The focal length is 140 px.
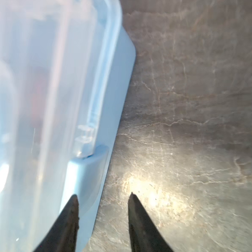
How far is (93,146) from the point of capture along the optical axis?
106mm

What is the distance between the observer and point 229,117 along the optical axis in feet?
0.462

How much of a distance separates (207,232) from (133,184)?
0.251ft

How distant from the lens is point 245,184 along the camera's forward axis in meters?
0.142

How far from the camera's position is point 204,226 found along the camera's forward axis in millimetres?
154

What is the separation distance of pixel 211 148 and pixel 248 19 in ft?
0.334

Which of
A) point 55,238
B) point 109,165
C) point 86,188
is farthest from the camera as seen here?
point 109,165

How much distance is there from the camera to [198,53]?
5.66 inches

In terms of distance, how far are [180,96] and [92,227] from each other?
18.6cm

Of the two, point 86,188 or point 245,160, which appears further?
point 245,160

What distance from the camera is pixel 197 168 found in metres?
0.151

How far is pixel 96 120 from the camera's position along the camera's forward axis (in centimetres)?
9.8

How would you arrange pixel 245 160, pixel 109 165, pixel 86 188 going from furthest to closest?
pixel 109 165 > pixel 245 160 > pixel 86 188

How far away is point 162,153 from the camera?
6.29 inches

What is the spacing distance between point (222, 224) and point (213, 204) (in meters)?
0.018

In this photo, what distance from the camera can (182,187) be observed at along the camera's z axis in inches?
6.16

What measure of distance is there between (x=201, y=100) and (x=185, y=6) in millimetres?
83

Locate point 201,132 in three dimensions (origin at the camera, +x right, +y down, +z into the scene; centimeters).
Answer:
(6.9, 0.5, 14.8)

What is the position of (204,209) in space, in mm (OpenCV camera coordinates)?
(72, 74, 152)

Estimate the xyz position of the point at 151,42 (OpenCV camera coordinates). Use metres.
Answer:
(0.025, -0.081, 0.154)

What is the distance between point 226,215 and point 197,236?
3.4 centimetres

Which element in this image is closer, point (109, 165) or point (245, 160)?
point (245, 160)

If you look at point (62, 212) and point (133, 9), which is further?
point (133, 9)
